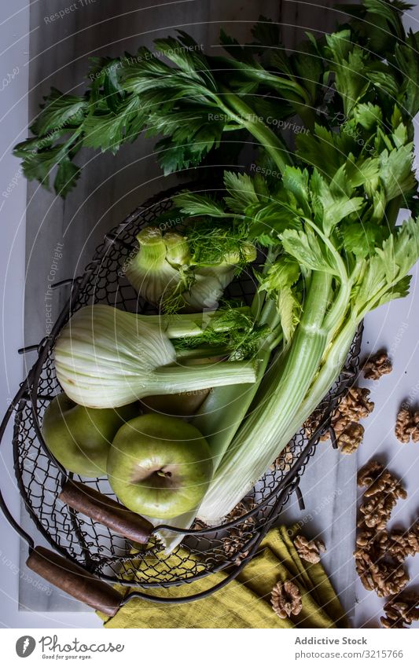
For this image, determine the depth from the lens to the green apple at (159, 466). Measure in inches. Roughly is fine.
26in.
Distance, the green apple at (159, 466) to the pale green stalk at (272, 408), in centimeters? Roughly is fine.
11cm.
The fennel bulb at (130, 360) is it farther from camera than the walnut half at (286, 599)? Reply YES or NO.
NO.
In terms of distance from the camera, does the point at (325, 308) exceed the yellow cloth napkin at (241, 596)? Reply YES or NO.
NO.
